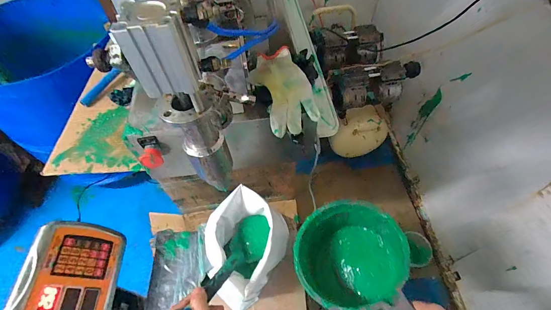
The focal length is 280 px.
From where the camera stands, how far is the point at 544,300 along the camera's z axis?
2.489 ft

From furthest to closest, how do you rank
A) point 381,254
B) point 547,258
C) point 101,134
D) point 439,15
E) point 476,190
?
point 439,15 → point 476,190 → point 547,258 → point 101,134 → point 381,254

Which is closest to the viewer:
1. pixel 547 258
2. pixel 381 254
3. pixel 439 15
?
pixel 381 254

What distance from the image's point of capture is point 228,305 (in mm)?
638

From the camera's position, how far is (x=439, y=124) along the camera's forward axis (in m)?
1.193

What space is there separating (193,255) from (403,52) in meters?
0.986

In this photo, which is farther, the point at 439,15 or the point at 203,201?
the point at 439,15

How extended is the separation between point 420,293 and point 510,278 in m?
0.403

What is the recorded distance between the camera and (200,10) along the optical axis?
0.330 metres

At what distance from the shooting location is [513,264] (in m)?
0.856

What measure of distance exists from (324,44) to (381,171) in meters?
0.652

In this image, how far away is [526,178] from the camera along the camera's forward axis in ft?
2.575

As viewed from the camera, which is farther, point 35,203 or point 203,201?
point 35,203

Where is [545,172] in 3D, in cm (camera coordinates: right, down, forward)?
(69.3, 4.5, 72.4)

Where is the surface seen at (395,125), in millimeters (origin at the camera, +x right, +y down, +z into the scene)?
(622, -155, 1463)

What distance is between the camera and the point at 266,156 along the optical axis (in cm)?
92.6

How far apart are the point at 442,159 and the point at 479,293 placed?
0.517 m

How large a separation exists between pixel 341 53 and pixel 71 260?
1.216 metres

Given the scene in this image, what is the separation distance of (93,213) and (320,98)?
1262 mm

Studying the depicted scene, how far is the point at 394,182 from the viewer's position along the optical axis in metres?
1.346

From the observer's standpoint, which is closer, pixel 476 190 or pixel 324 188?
pixel 476 190

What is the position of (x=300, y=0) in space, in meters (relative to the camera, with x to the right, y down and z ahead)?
(0.134, -0.819, 1.493)

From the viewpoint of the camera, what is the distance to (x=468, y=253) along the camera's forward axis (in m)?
1.027
